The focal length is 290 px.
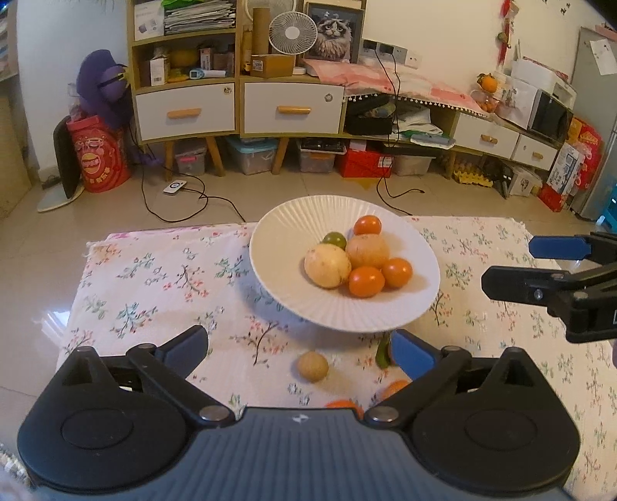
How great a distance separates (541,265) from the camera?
1.264 ft

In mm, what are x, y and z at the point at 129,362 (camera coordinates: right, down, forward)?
(-57, 33, 80)

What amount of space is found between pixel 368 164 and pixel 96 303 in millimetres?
1130

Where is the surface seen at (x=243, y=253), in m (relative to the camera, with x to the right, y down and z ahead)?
(-0.067, -0.012, 0.337)

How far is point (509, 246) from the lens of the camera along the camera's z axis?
1.355 ft

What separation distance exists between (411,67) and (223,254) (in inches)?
53.79

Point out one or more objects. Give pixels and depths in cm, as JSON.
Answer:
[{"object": "white ribbed plate", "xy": [285, 293], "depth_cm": 26.6}, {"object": "floral cloth", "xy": [154, 285], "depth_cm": 29.5}]

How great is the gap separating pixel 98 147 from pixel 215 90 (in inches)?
21.32

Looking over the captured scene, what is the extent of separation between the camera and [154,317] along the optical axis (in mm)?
263

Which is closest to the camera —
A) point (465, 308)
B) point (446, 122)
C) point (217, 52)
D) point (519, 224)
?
point (465, 308)

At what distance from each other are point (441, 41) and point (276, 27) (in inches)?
33.15

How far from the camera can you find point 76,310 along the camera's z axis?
0.26m

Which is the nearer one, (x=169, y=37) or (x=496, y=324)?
(x=496, y=324)

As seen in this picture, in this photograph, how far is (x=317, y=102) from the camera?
930 mm

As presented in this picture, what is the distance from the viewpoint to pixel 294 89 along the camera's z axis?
88.1cm

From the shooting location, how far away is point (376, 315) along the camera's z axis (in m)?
0.26

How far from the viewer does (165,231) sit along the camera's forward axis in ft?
1.22

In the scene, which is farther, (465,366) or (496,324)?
(496,324)
